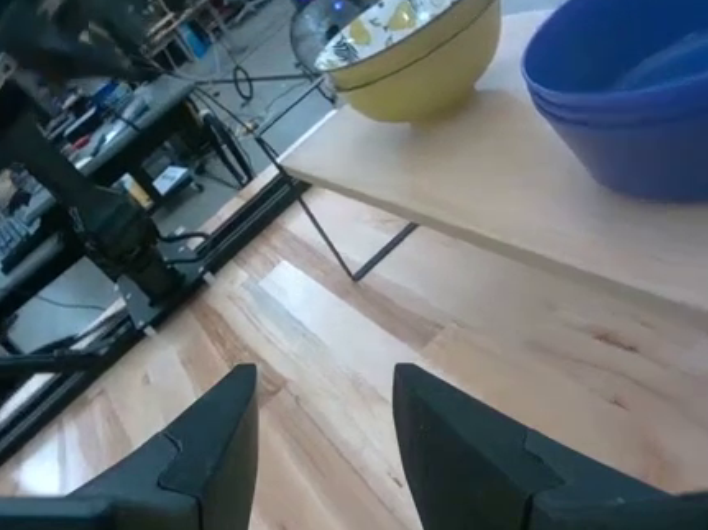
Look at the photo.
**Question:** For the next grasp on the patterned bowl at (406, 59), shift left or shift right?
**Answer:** Right

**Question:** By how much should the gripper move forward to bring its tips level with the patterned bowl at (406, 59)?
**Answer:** 9.1 in

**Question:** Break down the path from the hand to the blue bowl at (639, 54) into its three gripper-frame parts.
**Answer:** 6.0 in to the right, 2.8 in up, 6.4 in forward

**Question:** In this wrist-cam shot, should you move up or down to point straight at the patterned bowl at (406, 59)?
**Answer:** Up

